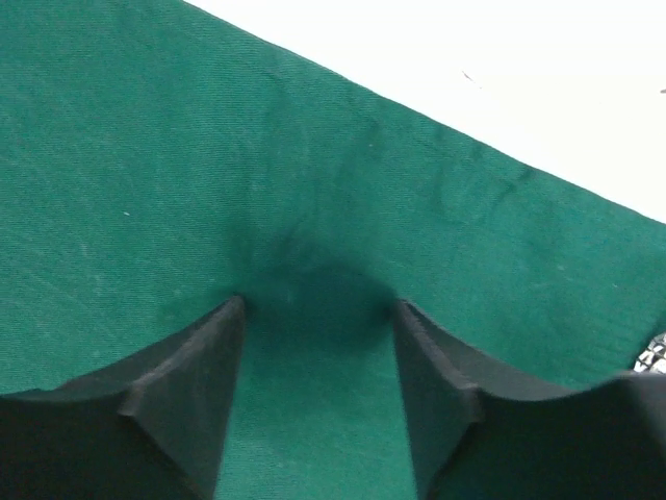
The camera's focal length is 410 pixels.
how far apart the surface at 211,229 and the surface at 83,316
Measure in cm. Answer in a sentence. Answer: Measured in 3D, the distance from the surface at 211,229 to the surface at 83,316 is 5.9 centimeters.
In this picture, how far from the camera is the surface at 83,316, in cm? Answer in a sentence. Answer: Along the camera's viewing axis, the surface at 83,316 is 14.9 centimeters out.
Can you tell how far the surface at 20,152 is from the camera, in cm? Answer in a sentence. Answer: The camera is separated from the surface at 20,152 by 13.8 centimeters.
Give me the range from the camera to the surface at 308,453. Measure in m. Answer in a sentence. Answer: From the lens, the surface at 308,453 is about 0.163 meters away.
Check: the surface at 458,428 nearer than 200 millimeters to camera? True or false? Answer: True
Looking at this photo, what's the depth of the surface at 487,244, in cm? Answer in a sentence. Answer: The surface at 487,244 appears at a camera distance of 14.9 centimeters.
